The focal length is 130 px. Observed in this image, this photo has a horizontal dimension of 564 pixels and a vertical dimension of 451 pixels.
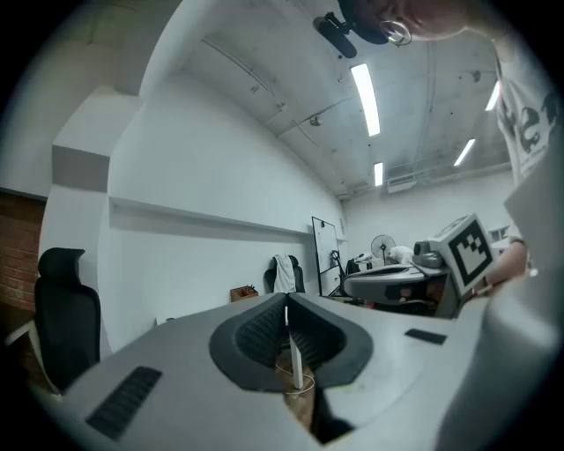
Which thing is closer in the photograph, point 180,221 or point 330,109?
point 180,221

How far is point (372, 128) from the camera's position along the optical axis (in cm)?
161.1

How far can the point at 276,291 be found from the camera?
4.394ft

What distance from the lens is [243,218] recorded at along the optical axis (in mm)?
1200

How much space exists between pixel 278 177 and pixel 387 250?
157.87 inches

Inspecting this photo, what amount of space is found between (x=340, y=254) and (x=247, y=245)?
329.0 centimetres

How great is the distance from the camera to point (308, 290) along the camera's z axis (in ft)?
6.927

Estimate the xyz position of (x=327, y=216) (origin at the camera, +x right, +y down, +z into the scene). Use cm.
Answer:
(112.2, -20.6, 324.9)

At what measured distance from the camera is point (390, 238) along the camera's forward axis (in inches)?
136.42

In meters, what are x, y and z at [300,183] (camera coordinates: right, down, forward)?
(0.318, -0.755, 2.385)

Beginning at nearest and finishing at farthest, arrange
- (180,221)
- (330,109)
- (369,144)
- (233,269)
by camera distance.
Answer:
(180,221)
(233,269)
(330,109)
(369,144)

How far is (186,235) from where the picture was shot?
90.4 cm

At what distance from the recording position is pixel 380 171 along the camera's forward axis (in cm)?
267.0

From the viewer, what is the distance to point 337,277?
3311 mm

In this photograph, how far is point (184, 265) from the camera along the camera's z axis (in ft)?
2.761

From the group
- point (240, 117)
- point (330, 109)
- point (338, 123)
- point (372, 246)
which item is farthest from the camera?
point (372, 246)

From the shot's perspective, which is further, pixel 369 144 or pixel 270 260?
pixel 369 144

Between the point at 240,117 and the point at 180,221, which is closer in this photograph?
the point at 180,221

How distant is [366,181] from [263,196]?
4.040 metres

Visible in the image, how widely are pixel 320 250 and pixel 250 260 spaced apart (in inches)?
46.38

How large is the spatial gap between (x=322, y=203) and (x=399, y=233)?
307.6 cm

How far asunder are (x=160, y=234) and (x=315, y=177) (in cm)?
324.9

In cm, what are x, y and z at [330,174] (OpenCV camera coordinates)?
(133.0, -140.1, 350.6)
